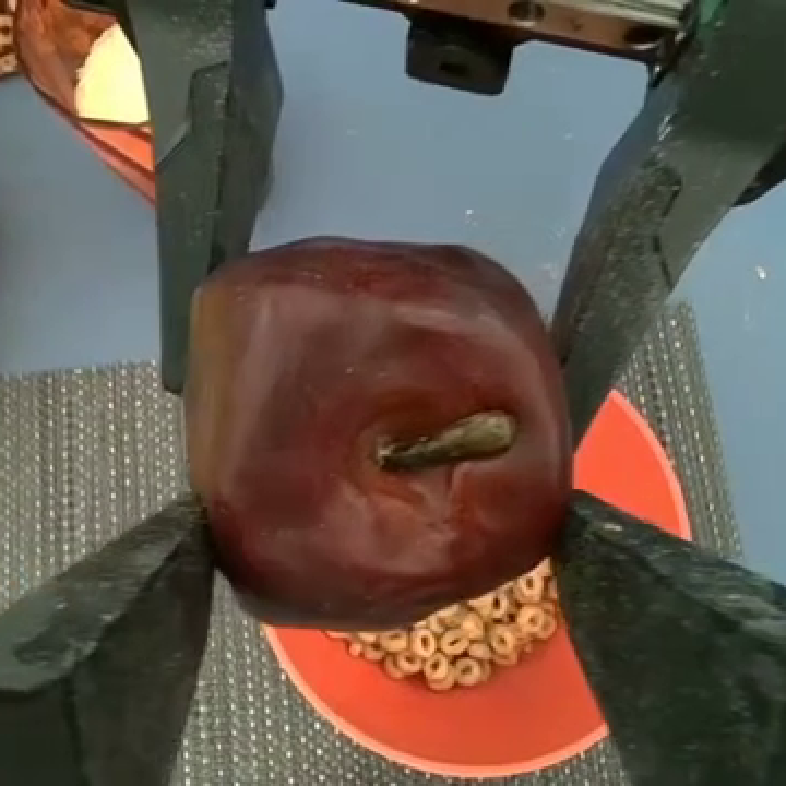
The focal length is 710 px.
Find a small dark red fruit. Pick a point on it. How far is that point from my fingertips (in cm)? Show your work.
Where the fingertips would meet: pixel (401, 525), depth: about 11.0 cm
Small dark red fruit: pixel (378, 429), depth: about 9.1 cm
Ahead = object depth - fingertip depth = 9.1 - 11.0 = -1.9 cm
Right of the fingertips: about -0.5 cm
Down from the fingertips: about -1.6 cm
Straight-line distance = sqrt(ahead^2 + right^2 + down^2) = sqrt((-1.9)^2 + (-0.5)^2 + (-1.6)^2) = 2.5 cm
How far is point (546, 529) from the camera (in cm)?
9.6
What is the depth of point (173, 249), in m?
0.110
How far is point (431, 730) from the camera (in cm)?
24.7
